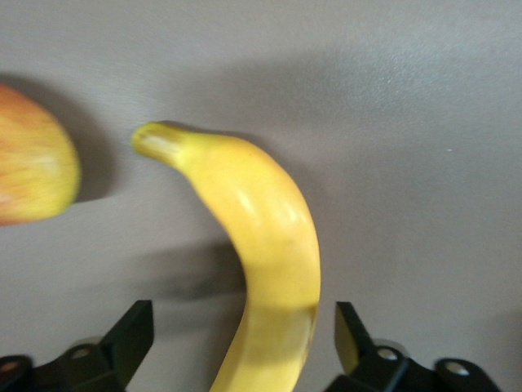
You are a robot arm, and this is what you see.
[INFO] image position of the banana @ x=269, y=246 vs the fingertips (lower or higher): Higher.
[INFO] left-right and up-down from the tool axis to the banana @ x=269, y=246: Right 13 mm, then up 44 mm.
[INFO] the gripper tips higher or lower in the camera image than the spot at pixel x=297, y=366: Higher.
